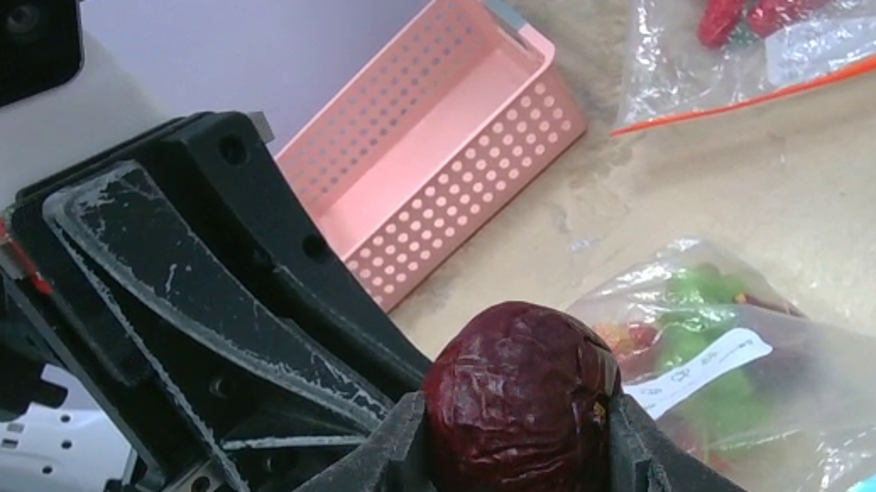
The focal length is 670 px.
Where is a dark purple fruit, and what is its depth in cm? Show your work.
Position in the image: (521, 386)
Endpoints: (427, 407), (607, 428)
Apparent size = √((607 − 427)² + (428 − 407)²) = 181 px
Physical size ≈ 3.5 cm
Distance from the camera = focal length × physical size ÷ apparent size = 670 × 3.5 ÷ 181 = 13.0 cm
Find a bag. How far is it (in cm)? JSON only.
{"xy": [755, 10], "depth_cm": 49.5}
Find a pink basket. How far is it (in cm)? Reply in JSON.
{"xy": [457, 115], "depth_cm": 67.9}
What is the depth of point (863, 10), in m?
0.459
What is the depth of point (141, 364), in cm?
16.8
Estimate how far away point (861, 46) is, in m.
0.437
